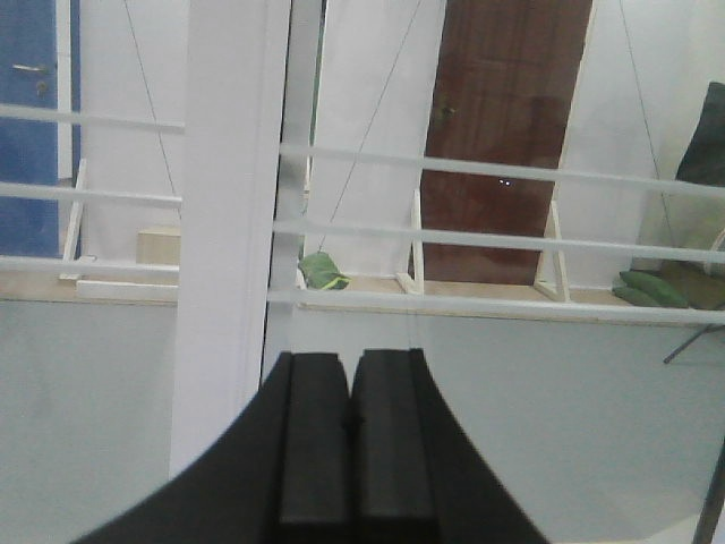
The distance between the lens and the spot at (325,130) is 491 millimeters.
The distance between the lens and the spot at (246,243) is 482 millimeters.
The distance between the lens and the spot at (195,61) is 443 millimeters.
